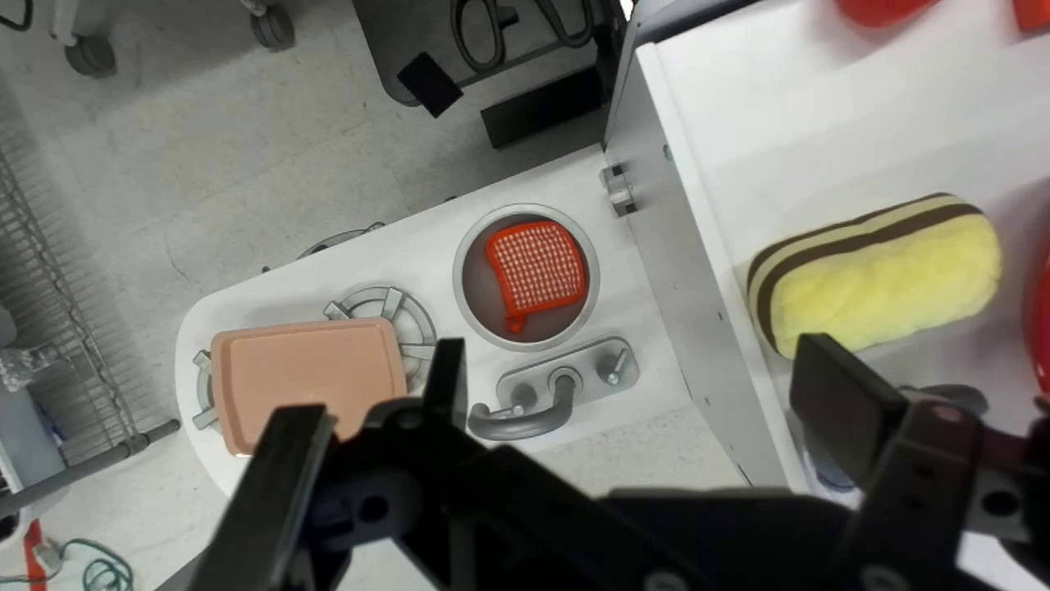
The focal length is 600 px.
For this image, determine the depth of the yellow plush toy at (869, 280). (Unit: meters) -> The yellow plush toy at (869, 280) has a depth from the camera of 0.224m.
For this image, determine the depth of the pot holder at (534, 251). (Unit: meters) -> The pot holder at (534, 251) has a depth from the camera of 0.688m.
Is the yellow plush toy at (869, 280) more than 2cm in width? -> yep
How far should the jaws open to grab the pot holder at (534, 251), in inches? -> The width across the pot holder at (534, 251) works out to 4.0in.
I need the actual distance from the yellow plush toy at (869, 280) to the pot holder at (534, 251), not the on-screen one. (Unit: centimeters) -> Between the yellow plush toy at (869, 280) and the pot holder at (534, 251), the distance is 48.0cm.
